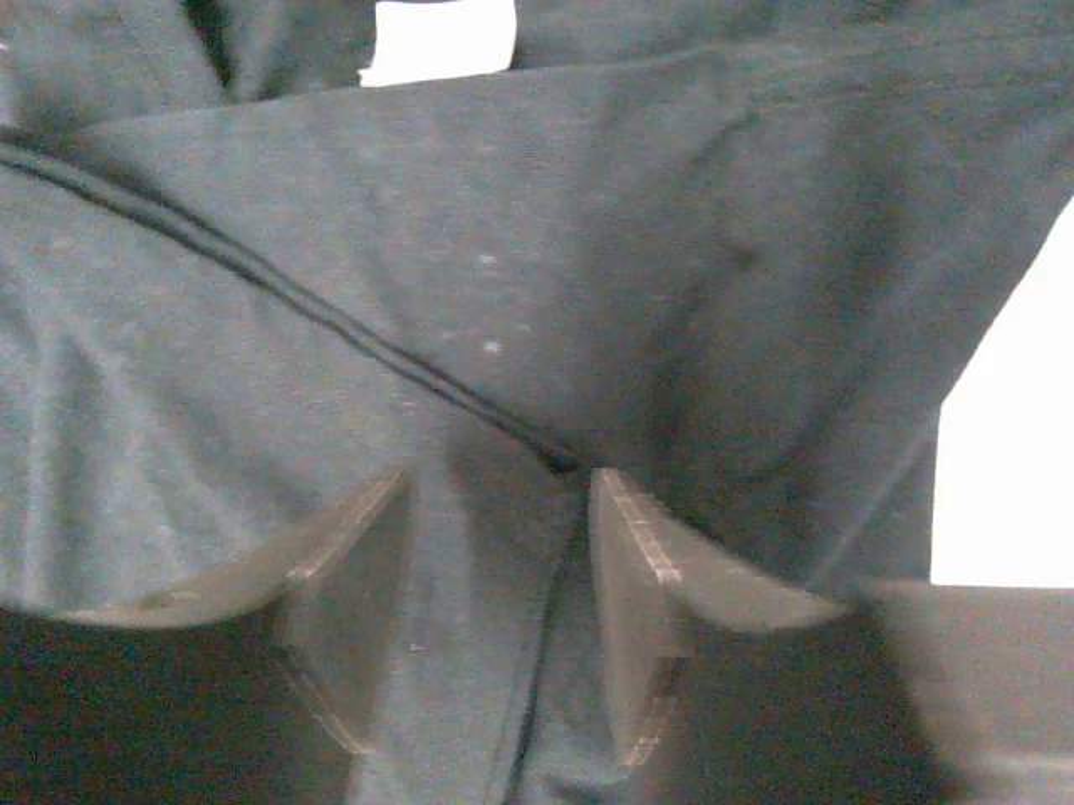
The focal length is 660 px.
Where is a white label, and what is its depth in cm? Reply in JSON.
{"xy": [460, 37], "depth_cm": 14.2}
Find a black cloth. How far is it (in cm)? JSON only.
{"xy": [707, 250], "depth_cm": 14.1}
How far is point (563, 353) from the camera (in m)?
0.154
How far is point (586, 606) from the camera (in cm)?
16.6
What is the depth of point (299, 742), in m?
0.080
